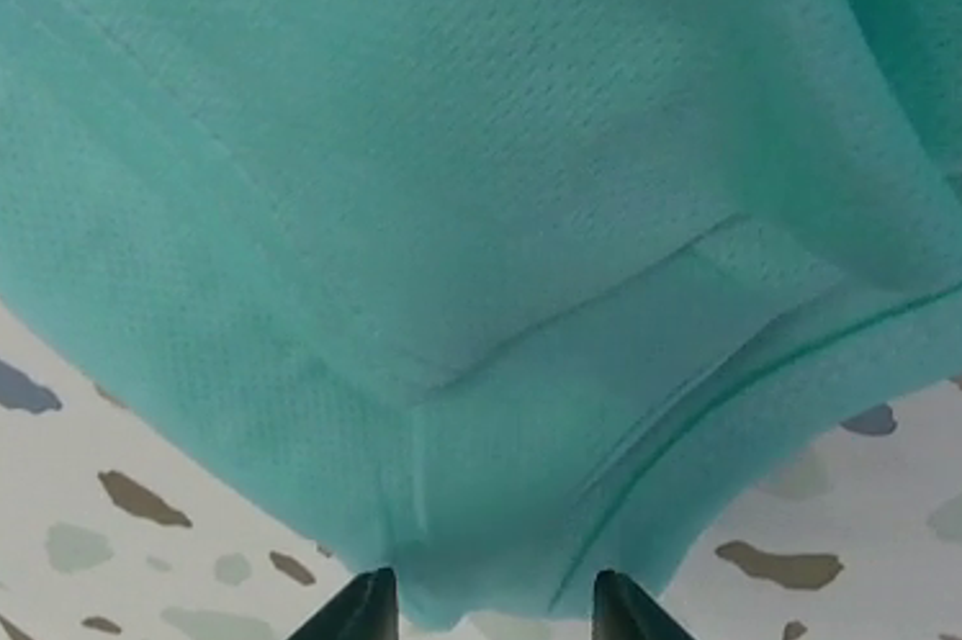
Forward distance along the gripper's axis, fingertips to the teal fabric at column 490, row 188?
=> 1.1 cm
